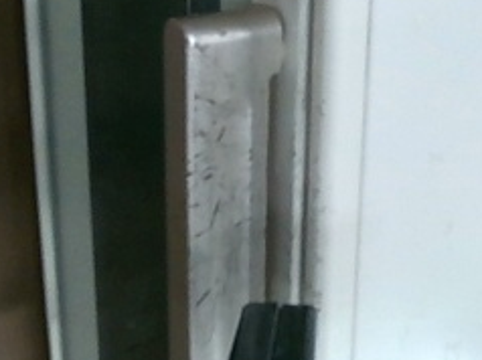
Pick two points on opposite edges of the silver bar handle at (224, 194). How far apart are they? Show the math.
Physical span ~ 2.5 cm
Edge pixels: (167, 194), (266, 194)
Span in pixels = 266 - 167 = 99 px
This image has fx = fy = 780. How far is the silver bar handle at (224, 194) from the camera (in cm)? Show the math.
Depth = focal length * physical span / span in pixels = 780 * 2.5 / 99 = 19.7 cm
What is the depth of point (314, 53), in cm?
18.5
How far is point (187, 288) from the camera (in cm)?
19.4
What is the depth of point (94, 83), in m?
0.288
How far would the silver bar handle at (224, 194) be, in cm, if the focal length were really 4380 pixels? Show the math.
Depth = focal length * physical span / span in pixels = 4380 * 2.5 / 99 = 110.6 cm
